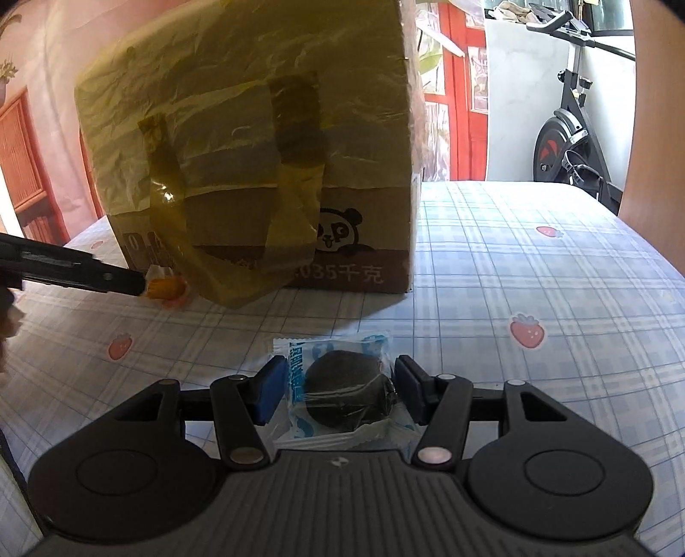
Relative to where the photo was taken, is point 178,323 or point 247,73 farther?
point 178,323

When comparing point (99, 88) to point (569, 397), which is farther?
point (99, 88)

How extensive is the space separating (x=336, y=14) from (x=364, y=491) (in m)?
0.19

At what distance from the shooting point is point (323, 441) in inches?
4.38

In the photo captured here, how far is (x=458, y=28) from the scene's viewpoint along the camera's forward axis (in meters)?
0.45

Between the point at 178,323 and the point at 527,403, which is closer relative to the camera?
the point at 527,403

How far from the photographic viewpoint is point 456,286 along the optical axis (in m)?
0.22

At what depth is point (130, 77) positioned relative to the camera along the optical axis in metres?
0.16

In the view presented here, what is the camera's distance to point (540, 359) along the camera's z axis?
155 mm

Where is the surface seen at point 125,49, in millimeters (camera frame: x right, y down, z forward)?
(-153, -168, 142)

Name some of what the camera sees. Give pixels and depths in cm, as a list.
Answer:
- box (364, 239): 19.8 cm
- exercise bike (574, 128): 82.1 cm

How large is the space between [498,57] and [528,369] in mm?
1580

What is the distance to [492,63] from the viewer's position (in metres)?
1.10

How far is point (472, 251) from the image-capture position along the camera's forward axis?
255 millimetres

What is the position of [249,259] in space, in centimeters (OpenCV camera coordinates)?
(-6.5, -1.8, 22.6)

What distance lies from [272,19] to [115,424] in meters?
0.19

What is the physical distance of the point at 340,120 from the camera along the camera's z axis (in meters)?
0.16

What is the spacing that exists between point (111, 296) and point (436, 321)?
301 mm
